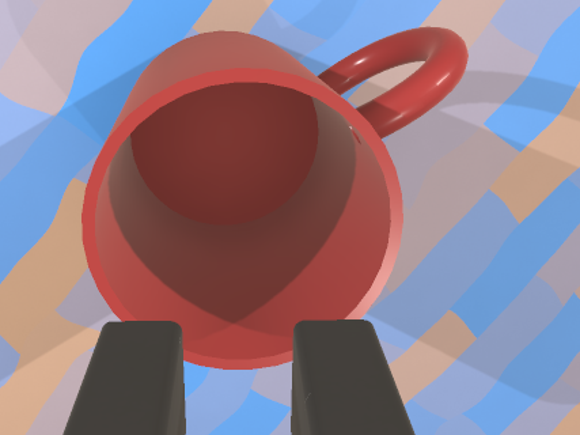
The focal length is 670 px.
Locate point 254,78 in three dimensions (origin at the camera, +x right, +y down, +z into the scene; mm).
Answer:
(-8, -30, 144)

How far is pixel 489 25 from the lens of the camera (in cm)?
24.9

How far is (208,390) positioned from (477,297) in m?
0.121

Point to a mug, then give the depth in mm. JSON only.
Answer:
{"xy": [256, 189], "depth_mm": 253}

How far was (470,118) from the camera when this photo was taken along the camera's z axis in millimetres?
260

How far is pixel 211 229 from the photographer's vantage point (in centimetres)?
25.1

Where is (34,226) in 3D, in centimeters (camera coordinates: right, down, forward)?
(-9.8, 0.3, 25.0)

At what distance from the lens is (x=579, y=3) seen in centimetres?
25.1

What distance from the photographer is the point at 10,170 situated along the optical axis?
0.793 ft

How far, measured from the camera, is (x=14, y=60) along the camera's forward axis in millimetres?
229

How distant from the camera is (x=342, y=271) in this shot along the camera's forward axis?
184 mm

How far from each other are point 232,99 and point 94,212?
10.3 centimetres

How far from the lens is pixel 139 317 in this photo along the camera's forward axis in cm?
16.2

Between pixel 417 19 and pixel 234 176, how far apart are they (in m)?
0.087
